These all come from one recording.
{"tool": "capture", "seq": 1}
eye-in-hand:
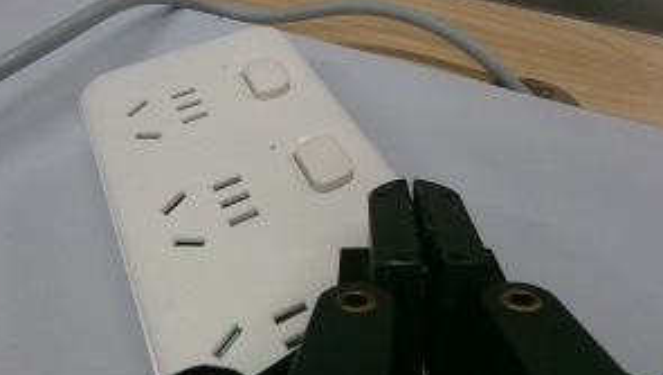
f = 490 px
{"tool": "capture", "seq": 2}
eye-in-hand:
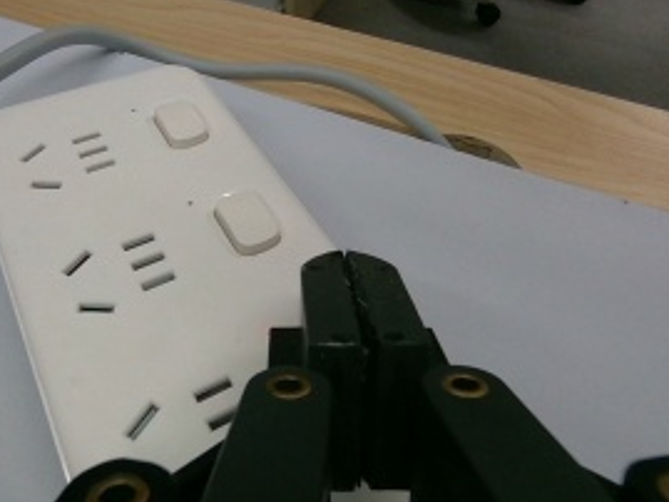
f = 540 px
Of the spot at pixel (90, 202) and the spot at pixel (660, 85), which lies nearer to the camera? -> the spot at pixel (90, 202)
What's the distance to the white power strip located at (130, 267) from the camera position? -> 11.8 cm
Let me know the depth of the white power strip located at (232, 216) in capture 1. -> 12.4 cm
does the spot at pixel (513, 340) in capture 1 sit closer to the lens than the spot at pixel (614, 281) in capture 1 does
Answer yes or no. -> yes
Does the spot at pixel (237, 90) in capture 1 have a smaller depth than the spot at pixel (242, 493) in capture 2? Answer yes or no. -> no
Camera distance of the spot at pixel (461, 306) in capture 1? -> 7.2 cm
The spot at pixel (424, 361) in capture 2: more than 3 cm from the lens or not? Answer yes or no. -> yes
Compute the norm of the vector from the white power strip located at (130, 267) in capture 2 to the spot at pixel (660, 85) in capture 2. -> 165.2 cm
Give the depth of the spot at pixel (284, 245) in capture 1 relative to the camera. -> 11.7 cm
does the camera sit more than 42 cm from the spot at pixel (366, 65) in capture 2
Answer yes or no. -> no
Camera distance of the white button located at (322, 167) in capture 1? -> 12.9 cm
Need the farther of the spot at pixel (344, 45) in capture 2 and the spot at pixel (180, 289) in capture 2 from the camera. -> the spot at pixel (344, 45) in capture 2
